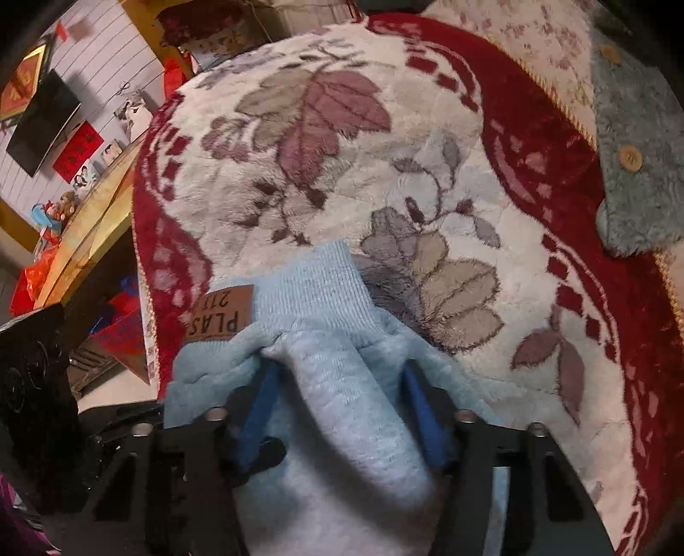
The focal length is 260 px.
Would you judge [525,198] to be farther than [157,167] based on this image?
No

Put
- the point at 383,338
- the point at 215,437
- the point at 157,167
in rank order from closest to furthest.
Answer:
1. the point at 215,437
2. the point at 383,338
3. the point at 157,167

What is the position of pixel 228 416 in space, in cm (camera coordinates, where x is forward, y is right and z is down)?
(7.3, -3.5, 3.9)

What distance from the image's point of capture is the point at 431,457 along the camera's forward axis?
7.0 cm

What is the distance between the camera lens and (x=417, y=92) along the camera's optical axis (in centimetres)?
18.1

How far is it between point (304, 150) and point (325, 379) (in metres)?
0.184

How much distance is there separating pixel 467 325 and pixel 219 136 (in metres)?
0.256

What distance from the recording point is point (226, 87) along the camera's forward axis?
0.701 ft

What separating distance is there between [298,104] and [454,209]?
0.164 metres

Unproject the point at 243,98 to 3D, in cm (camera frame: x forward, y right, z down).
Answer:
(19.8, -9.6, -19.9)

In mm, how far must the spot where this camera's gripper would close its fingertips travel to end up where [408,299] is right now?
66

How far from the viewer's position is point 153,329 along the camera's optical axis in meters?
0.219

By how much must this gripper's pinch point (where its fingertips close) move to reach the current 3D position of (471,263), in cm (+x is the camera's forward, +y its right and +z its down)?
(4.1, 9.5, -5.9)

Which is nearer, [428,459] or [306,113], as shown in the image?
[428,459]

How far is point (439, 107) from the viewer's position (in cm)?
18.3

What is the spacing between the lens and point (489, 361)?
0.428 ft

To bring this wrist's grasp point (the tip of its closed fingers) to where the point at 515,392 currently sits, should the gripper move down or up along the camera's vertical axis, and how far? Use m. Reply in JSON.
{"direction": "down", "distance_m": 0.019}

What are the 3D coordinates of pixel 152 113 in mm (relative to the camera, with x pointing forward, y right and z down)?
(922, -1038, -1016)

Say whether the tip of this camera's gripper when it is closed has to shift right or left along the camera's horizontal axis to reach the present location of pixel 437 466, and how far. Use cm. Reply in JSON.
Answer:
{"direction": "right", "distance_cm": 3.0}

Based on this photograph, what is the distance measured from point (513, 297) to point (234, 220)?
228mm

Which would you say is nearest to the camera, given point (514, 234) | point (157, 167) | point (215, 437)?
point (215, 437)

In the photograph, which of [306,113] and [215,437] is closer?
[215,437]

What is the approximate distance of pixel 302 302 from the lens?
0.398 feet

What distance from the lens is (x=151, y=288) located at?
22.2 cm

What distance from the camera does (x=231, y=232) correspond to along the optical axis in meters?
0.214

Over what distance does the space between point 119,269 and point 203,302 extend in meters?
0.468

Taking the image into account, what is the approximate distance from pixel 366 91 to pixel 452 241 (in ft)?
0.507
